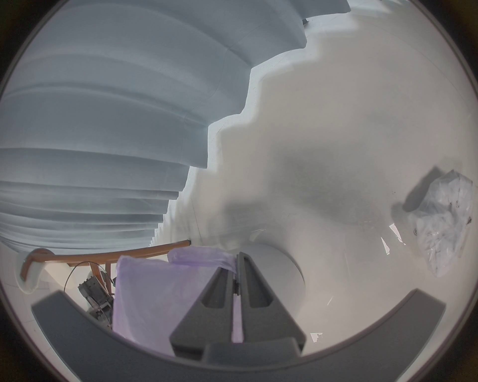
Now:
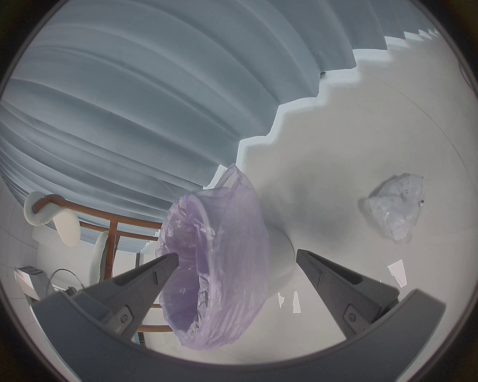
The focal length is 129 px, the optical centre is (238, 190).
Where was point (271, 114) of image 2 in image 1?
[242, 81]
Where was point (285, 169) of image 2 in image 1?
[277, 161]
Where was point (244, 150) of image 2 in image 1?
[216, 138]
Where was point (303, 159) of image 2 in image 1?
[302, 143]
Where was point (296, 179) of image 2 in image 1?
[295, 176]
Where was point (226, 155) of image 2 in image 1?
[193, 150]
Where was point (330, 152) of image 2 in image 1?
[345, 129]
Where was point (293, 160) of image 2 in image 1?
[287, 144]
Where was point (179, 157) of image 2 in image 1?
[137, 167]
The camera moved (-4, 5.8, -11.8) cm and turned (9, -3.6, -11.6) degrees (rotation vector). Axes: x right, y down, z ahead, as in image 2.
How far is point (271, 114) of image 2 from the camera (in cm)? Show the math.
Same point in image 1: (242, 81)
Lens distortion: too large to triangulate
Estimated depth ≈ 38.7 cm
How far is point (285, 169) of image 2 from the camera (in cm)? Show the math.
Same point in image 1: (277, 161)
Lens distortion: small
Corrected for the turn = (277, 161) rotated by (-9, 3.6, 11.6) degrees = (288, 190)
Shift in y = 190 - 169 = 21 px
Pixels from centre = 190 - 190 = 0 px
Depth = (focal length · move down - pixels from centre · move ahead) / shift = (129 · 5.8 - 0 · (-11.8)) / 21 = (748.2 - 0) / 21 = 748.2 / 21 = 35.6 cm
